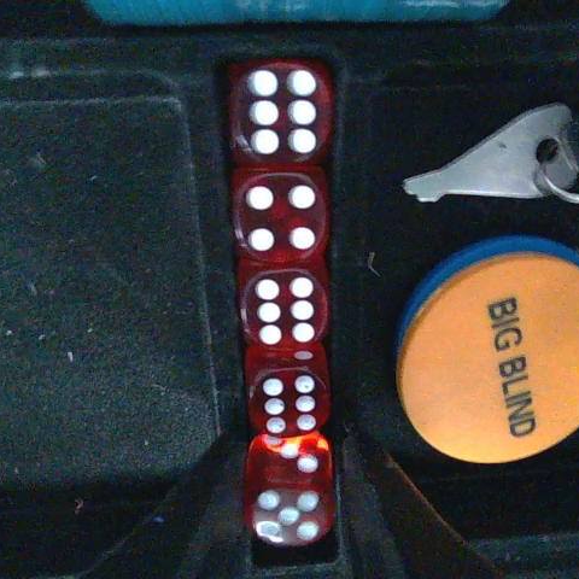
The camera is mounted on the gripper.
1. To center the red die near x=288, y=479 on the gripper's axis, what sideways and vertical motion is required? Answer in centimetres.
Just 0.1 cm to the left and 0.2 cm down.
